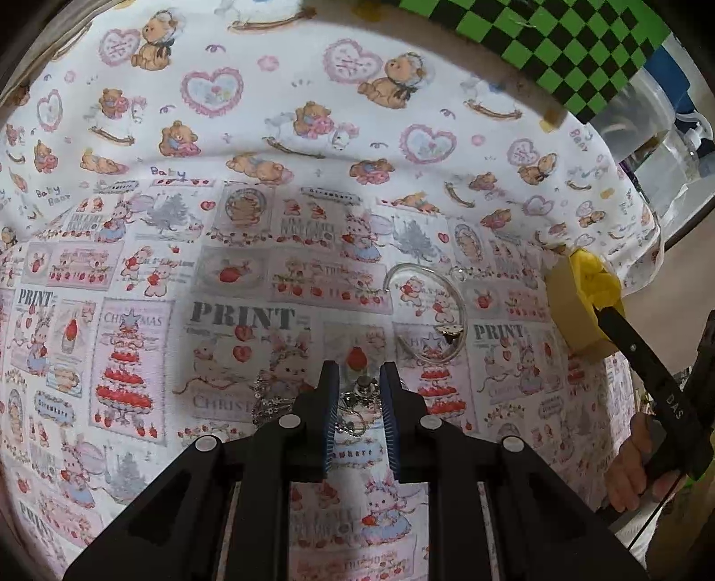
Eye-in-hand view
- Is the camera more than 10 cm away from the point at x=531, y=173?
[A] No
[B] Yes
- [B]
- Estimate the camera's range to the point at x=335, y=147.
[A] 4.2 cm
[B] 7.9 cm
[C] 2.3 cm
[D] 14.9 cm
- [D]
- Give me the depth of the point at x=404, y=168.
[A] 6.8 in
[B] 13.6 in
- [A]
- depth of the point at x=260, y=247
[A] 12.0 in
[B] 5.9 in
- [B]
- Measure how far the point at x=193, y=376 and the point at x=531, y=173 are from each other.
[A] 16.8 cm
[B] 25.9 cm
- [B]
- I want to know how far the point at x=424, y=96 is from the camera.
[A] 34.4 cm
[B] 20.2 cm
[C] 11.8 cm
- [C]
